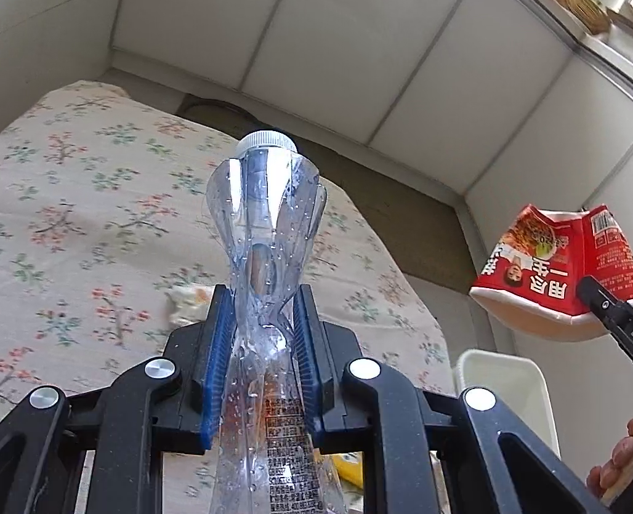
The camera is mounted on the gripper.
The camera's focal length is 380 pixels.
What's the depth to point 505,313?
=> ~24.6 cm
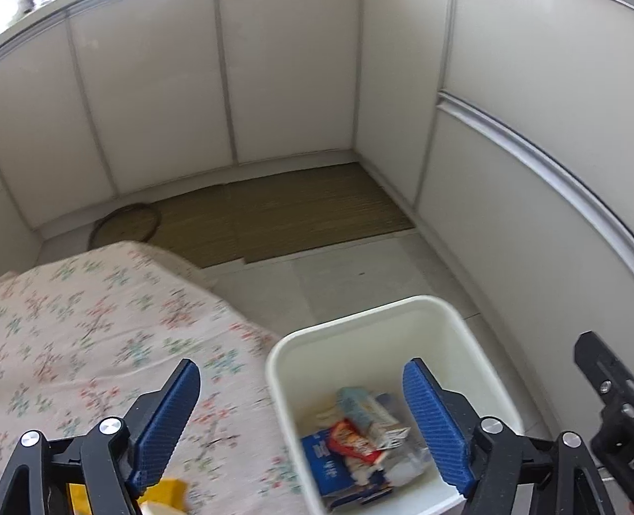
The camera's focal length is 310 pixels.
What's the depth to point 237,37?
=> ~65.2 cm
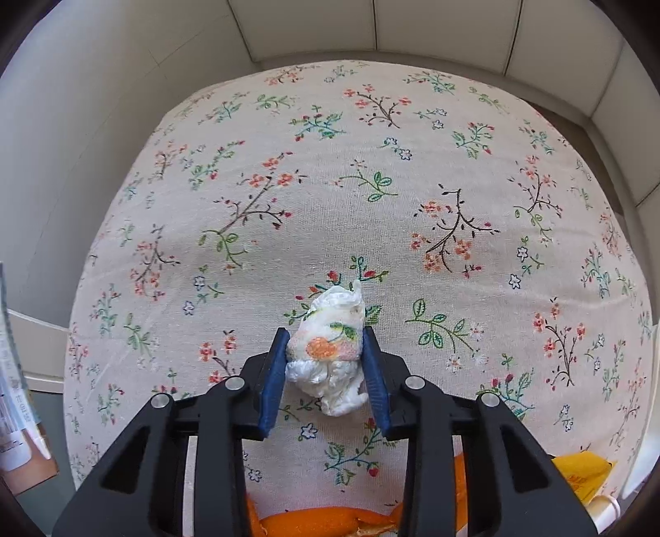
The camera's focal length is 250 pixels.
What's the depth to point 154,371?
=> ~13.5 cm
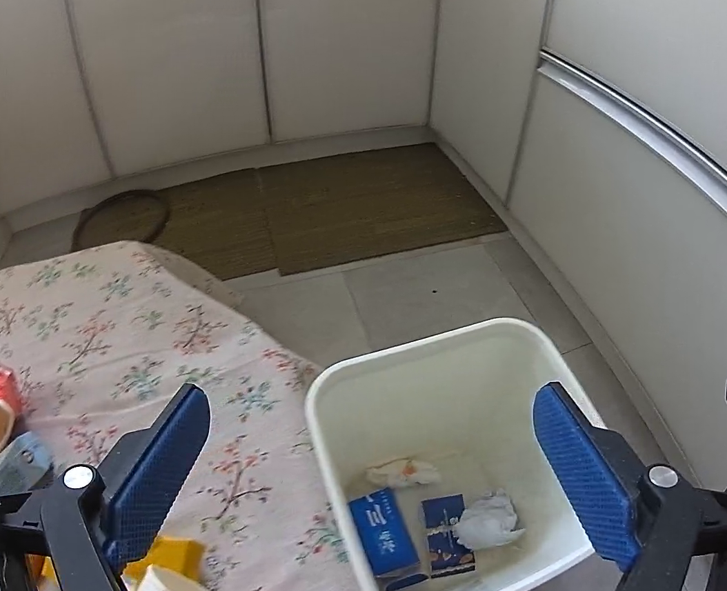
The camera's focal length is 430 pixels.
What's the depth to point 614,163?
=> ~47.8 cm
